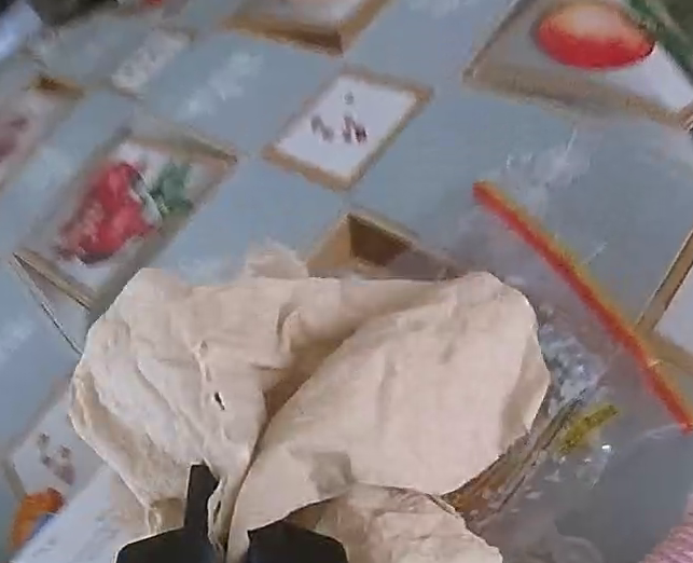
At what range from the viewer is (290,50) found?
0.38 meters

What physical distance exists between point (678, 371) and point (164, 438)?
0.522 ft

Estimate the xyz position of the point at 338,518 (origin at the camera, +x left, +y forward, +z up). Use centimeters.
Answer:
(0.0, 10.2, -3.8)

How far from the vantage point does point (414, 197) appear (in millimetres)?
278

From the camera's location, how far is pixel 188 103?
0.40 metres

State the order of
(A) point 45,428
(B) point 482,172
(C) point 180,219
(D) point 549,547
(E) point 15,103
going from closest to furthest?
(D) point 549,547
(B) point 482,172
(A) point 45,428
(C) point 180,219
(E) point 15,103

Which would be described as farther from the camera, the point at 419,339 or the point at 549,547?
the point at 549,547

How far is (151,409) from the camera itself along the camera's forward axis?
11.6 centimetres

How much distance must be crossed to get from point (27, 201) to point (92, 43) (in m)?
0.19

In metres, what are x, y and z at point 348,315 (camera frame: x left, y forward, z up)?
(0.000, 0.120, -0.006)

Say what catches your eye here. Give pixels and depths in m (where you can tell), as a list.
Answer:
- clear zip bag [587,303]
- crumpled beige paper [318,368]: 0.111 m

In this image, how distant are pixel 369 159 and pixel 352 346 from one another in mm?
201

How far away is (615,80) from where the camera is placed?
0.854 feet

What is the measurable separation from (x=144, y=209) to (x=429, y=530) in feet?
0.96

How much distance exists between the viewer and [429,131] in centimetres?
29.3

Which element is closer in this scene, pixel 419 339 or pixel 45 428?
pixel 419 339

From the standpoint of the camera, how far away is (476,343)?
0.12 meters

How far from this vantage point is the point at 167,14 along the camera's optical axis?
0.49 meters
